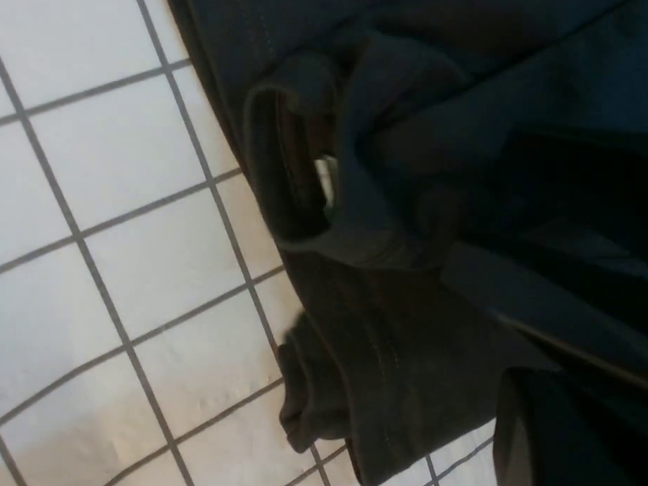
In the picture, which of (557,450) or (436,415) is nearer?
(557,450)

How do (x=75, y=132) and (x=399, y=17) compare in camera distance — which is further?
(x=399, y=17)

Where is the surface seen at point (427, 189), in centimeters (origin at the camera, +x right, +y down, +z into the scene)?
(3.6, -1.9, 22.4)

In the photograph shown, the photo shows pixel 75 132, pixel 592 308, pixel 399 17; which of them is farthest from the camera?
pixel 399 17

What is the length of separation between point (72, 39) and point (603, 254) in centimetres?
18.0

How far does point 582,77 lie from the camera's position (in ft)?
0.842

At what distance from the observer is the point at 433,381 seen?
0.817 ft

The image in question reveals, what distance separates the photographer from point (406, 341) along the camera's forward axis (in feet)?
0.796

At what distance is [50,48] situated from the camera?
0.185m

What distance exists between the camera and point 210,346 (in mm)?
220

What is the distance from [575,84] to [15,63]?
0.201 meters

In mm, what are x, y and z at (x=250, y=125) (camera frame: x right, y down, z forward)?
(-24, -38, 207)

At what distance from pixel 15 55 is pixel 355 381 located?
0.501 feet

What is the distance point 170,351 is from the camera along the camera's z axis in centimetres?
21.3

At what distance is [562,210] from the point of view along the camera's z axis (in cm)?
20.2

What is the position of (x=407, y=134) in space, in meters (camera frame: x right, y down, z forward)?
(0.029, -0.038, 0.223)

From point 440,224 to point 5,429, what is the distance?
15.1 centimetres

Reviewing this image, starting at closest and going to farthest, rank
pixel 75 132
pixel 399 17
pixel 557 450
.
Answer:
pixel 557 450 → pixel 75 132 → pixel 399 17

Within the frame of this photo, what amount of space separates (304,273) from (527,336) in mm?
88

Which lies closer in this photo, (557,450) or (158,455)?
(557,450)

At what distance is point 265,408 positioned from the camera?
0.233 meters

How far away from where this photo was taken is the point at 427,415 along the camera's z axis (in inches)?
9.90
